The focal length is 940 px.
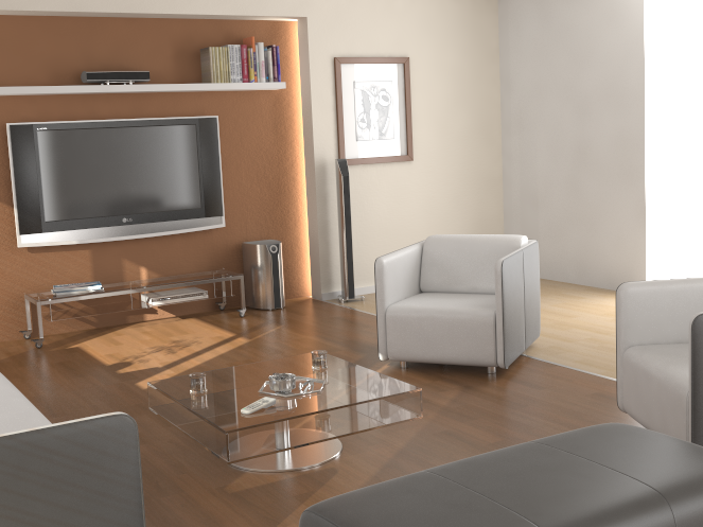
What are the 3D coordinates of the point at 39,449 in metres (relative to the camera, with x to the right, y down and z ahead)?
(-0.82, 0.49, 2.48)

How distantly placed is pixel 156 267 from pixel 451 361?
2.96 meters

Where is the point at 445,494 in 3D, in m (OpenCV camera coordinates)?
(0.27, 0.66, 2.71)

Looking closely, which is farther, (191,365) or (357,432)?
(191,365)

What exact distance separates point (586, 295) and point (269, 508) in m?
4.56

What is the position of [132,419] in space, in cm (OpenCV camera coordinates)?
(-61, 43, 261)

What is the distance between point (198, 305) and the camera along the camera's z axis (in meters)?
7.55

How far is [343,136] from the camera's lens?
7.76 meters

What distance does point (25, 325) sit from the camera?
687cm

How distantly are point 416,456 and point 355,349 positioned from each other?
2039 mm

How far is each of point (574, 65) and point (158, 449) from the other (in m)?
5.05

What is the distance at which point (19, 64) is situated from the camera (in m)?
6.66

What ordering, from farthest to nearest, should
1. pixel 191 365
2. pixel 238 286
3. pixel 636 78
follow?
pixel 238 286
pixel 636 78
pixel 191 365

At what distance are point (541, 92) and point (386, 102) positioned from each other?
136cm

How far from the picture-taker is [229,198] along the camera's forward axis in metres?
7.59

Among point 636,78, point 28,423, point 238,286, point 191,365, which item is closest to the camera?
point 28,423

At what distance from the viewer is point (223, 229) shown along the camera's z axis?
7.59 m

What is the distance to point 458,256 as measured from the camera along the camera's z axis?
19.1ft

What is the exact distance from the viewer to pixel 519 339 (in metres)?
5.42

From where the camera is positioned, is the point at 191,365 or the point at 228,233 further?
the point at 228,233

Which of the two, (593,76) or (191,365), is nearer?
(191,365)

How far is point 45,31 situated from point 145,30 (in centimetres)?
75

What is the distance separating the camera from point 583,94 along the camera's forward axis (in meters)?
7.70
